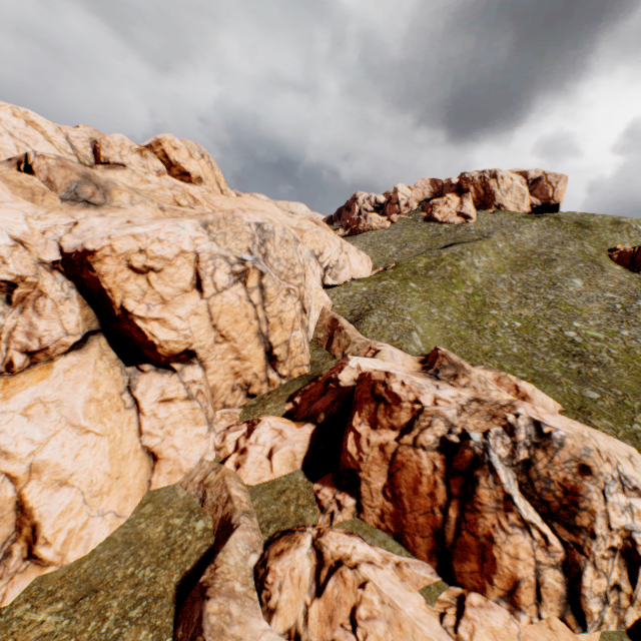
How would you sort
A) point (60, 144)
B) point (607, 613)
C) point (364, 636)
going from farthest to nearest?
point (60, 144), point (607, 613), point (364, 636)

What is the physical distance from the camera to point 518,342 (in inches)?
1533

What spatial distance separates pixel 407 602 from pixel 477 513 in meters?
4.88

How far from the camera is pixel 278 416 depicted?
2572cm

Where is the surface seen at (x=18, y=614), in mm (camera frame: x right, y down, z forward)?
(-12153, 11830, 12898)

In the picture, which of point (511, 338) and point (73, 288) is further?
point (511, 338)

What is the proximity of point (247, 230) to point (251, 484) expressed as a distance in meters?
18.8

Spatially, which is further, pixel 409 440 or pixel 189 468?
pixel 189 468

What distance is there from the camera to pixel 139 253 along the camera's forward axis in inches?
797

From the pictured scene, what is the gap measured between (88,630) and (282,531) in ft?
27.0

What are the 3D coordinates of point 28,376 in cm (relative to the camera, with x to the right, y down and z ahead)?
(-1633, 311, 1792)

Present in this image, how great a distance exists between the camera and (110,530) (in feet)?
53.8

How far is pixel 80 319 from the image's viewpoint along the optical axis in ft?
65.4

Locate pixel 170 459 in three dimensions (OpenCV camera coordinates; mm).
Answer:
(-9366, 8677, 20047)

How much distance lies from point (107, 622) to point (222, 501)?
248 inches

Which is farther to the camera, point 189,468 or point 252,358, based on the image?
point 252,358

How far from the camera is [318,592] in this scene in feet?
44.4

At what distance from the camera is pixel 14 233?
63.5ft

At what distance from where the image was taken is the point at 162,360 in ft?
71.0

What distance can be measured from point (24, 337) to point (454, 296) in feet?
153

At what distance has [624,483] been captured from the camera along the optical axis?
47.8 ft

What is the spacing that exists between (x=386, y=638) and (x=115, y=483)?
15020 millimetres

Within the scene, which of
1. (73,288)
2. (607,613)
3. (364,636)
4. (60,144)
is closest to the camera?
(364,636)
